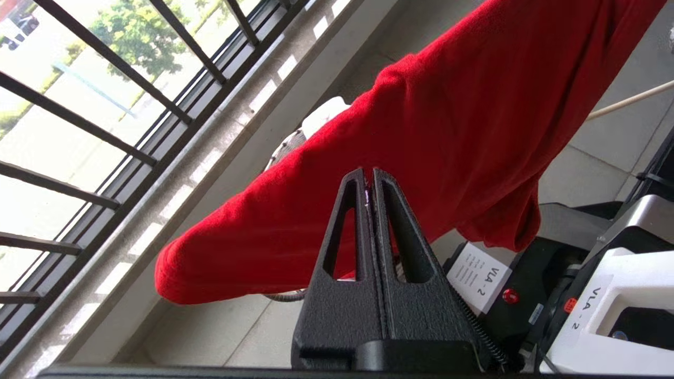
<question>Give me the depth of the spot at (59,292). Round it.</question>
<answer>0.77 m</answer>
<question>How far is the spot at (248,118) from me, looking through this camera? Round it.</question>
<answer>0.86 m</answer>
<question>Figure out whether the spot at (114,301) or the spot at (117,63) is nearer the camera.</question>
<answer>the spot at (117,63)</answer>
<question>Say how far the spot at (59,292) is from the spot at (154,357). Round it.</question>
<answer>0.37 m</answer>
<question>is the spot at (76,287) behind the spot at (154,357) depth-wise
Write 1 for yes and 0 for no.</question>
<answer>0</answer>
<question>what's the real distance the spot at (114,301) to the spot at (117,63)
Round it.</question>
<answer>0.55 m</answer>
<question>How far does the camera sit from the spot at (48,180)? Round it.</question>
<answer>0.64 m</answer>
